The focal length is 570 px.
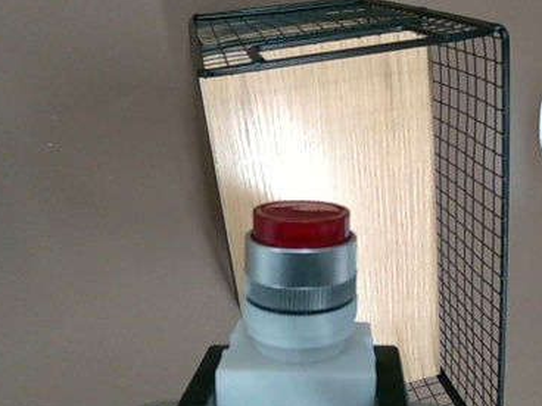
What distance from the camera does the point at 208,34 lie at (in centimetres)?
40.3

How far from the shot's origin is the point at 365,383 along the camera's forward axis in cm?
13.1

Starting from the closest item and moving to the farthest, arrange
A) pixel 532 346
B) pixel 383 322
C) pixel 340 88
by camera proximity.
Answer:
pixel 340 88 < pixel 383 322 < pixel 532 346

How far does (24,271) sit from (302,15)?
1.136ft

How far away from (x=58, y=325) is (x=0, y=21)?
0.940ft

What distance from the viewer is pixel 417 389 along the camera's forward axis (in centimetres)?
54.8

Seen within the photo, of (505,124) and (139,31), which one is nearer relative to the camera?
(505,124)

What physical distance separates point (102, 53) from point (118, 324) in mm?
266

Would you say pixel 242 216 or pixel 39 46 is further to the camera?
pixel 39 46

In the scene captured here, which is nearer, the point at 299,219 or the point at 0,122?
the point at 299,219

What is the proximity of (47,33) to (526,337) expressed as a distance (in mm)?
621

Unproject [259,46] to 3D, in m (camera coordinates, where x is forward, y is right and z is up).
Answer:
(0.309, -0.005, 0.085)

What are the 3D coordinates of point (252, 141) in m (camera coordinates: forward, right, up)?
(0.371, -0.011, 0.040)

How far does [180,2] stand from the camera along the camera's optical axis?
0.486 meters

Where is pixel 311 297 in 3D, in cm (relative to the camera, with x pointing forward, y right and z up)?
(13.1, 1.0, -2.2)

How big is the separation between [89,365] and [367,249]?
0.345 meters

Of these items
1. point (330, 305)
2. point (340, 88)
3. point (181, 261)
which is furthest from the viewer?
point (181, 261)

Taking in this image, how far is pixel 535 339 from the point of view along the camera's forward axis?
68.9 centimetres

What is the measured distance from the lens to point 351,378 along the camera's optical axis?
131 mm

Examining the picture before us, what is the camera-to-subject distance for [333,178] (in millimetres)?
388

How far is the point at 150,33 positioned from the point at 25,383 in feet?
1.215

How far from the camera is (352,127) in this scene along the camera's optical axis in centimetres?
37.7

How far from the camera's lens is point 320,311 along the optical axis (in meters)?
0.132
